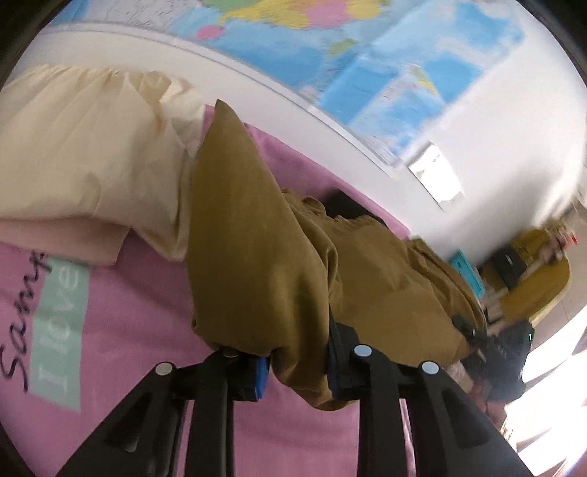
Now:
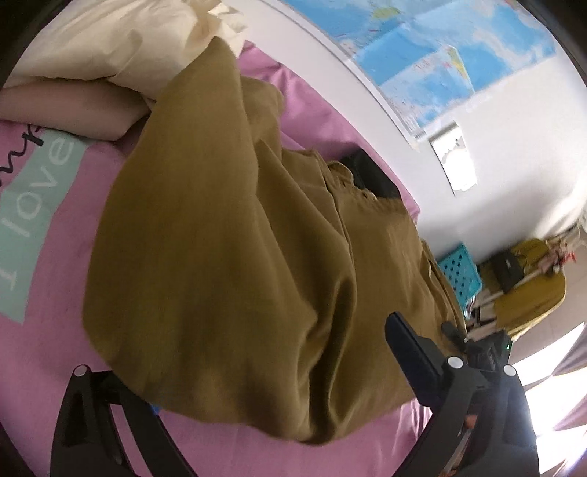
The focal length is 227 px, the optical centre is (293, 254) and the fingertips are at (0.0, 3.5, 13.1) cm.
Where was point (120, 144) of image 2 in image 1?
[117, 267]
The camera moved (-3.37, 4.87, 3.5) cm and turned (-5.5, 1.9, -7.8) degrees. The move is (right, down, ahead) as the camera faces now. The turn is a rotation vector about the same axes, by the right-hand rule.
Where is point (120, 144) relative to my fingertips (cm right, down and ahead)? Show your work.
Match in image 1: (117, 267)
Lens distortion: too large to triangulate
Estimated depth ≈ 11.3 cm
Right of the camera ≈ -12.5 cm
Down from the camera ≈ -8.0 cm
From the fingertips = (right, down, depth) - fingertips = (-12.5, -8.0, 11.3) - (0.0, 3.5, 13.1) = (-12.5, -11.5, -1.8) cm
Between the fingers? no
